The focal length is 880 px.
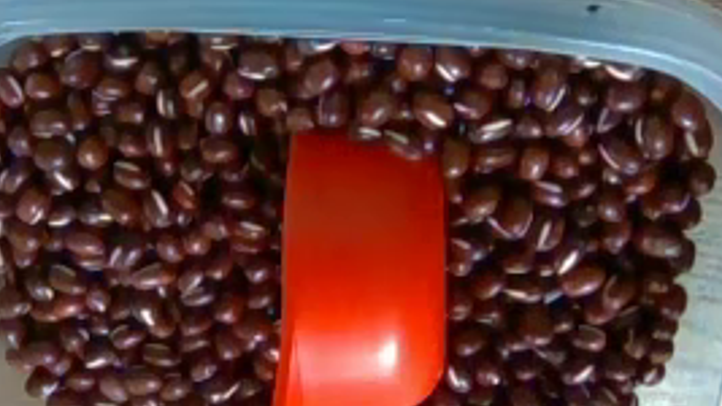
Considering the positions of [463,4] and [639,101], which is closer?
[463,4]

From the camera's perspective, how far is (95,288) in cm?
17.1

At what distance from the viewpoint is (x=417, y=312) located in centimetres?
15.6

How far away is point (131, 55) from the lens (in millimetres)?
152

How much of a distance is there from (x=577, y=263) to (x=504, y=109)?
1.30 inches

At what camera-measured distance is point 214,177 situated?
0.162m

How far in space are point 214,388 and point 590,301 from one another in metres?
0.076

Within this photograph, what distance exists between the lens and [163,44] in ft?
0.497

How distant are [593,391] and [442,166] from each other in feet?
0.189

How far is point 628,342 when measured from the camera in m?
0.174

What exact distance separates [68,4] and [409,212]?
0.219ft

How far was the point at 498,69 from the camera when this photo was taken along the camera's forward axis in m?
0.151

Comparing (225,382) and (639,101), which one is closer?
(639,101)

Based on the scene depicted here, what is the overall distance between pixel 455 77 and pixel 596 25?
0.114 ft

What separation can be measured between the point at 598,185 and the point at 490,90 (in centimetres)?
2.7

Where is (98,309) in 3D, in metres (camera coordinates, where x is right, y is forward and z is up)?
(-0.053, 0.173, -0.021)

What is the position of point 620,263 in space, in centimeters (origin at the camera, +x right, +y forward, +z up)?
(4.8, 16.7, -1.1)

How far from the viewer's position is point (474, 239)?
165 mm

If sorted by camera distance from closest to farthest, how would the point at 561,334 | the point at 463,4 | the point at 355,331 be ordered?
1. the point at 463,4
2. the point at 355,331
3. the point at 561,334

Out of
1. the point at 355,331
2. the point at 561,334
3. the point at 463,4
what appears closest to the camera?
the point at 463,4

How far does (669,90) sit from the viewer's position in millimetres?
152

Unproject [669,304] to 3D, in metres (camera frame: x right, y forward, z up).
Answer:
(0.058, 0.169, -0.019)

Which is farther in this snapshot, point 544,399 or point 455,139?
point 544,399
